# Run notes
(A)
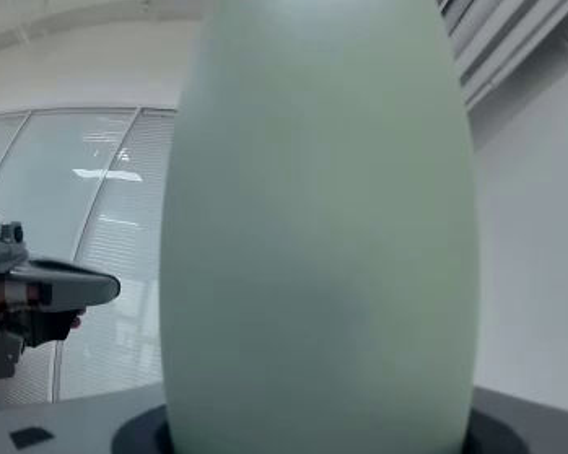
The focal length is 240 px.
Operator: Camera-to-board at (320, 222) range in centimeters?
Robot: 5 centimetres
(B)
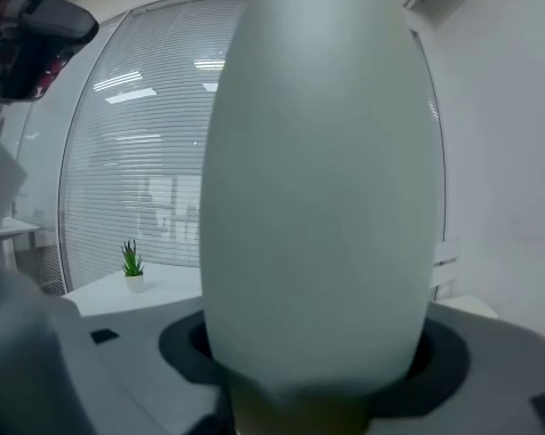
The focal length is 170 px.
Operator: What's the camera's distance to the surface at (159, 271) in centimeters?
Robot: 74 centimetres
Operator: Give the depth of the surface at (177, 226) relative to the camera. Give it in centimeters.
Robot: 74 centimetres
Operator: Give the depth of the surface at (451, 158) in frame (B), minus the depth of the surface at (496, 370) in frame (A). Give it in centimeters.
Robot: -36 centimetres
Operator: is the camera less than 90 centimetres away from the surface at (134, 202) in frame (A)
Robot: No
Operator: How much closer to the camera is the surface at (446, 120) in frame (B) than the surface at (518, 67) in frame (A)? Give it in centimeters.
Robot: 60 centimetres
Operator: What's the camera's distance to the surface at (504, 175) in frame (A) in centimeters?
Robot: 140 centimetres
